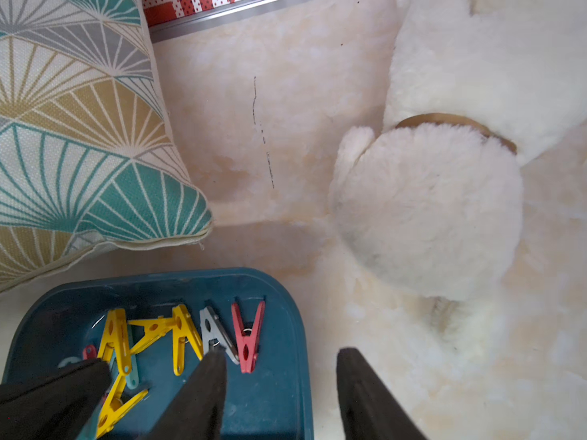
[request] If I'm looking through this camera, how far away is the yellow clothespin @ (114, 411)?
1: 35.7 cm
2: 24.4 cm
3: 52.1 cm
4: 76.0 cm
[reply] 2
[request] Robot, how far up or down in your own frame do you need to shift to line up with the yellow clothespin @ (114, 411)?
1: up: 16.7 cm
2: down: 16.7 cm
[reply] 2
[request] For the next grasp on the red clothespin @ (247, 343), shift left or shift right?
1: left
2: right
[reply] 1
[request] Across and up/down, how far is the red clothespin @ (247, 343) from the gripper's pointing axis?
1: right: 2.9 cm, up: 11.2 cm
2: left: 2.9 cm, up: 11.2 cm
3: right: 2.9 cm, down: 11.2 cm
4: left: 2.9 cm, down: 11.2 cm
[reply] 4
